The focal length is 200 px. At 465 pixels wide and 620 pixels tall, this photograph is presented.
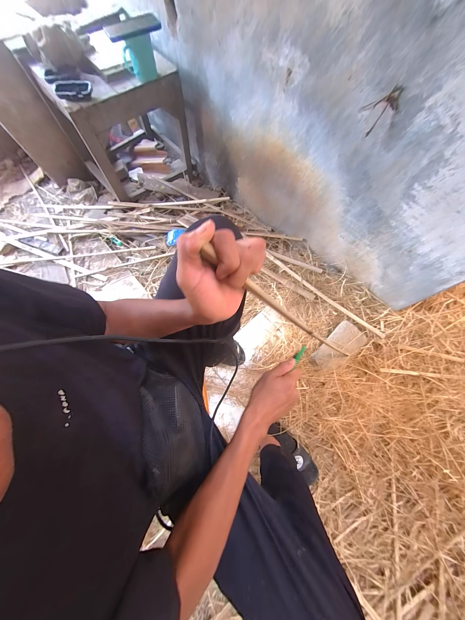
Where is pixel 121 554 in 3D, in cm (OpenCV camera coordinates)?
(-11.0, 24.3, 20.1)

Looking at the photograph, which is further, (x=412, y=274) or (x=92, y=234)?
(x=92, y=234)

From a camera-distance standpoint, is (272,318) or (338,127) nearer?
(338,127)

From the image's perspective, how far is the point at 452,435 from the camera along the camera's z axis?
66.8cm

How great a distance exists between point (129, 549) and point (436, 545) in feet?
2.703

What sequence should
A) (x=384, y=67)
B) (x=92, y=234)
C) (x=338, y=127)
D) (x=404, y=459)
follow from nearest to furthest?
(x=384, y=67) < (x=338, y=127) < (x=404, y=459) < (x=92, y=234)

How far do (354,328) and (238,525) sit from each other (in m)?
0.705

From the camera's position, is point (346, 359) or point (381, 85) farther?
point (346, 359)

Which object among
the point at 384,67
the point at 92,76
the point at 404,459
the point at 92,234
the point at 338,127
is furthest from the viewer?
the point at 92,234

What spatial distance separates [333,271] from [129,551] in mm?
971

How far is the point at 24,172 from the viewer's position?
1175 mm

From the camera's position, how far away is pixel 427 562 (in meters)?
0.540

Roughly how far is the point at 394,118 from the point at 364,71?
125mm

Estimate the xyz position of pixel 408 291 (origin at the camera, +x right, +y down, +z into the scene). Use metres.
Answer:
(0.628, -0.067, 0.722)

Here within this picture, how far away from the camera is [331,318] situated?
84.6cm

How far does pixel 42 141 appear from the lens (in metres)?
0.956

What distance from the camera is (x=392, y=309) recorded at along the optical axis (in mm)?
815

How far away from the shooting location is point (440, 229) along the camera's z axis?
1.780ft

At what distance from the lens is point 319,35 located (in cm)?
48.2

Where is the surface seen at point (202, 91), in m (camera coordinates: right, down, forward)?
(-0.118, -0.873, 0.806)

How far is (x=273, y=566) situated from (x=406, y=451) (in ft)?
2.006

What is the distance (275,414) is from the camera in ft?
1.127

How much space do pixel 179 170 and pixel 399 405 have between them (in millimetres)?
1496
